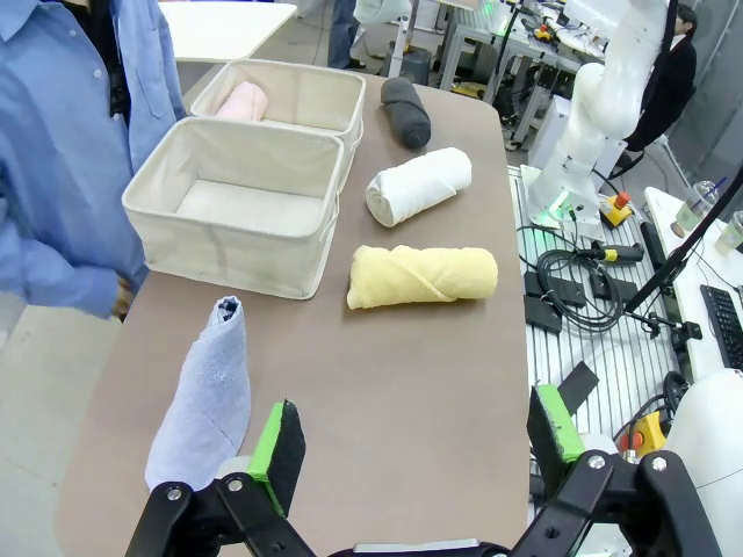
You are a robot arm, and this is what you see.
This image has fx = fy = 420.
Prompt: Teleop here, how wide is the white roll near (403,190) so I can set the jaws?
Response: 87 millimetres.

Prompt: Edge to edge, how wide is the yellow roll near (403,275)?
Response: 73 millimetres.

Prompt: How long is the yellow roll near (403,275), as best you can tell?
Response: 216 millimetres.

